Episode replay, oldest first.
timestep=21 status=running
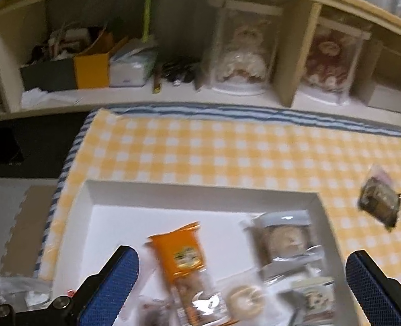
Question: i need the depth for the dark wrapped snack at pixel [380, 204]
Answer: 35.6 cm

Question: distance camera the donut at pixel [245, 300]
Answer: 25.6 cm

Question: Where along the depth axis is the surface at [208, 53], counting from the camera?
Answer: 55.2 cm

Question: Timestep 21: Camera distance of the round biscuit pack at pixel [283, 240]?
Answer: 29.2 cm

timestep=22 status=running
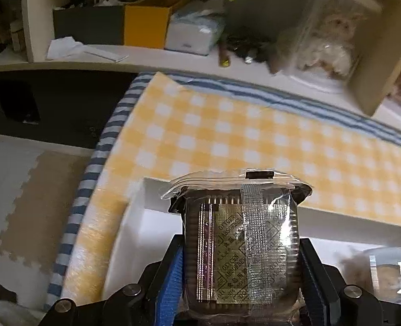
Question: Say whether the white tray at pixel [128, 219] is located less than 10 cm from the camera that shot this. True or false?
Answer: false

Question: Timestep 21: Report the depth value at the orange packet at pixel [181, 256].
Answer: 26.8 cm

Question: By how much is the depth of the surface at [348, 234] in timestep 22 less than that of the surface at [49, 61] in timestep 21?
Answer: 29.0 cm

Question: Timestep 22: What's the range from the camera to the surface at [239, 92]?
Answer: 38.5 cm

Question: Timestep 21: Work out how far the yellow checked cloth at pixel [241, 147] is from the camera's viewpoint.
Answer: 43.9 cm

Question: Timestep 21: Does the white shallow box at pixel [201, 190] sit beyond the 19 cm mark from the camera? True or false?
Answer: true

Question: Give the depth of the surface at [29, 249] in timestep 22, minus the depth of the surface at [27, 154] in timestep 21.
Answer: -19.0 cm

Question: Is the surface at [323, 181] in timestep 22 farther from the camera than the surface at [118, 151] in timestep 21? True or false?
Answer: false

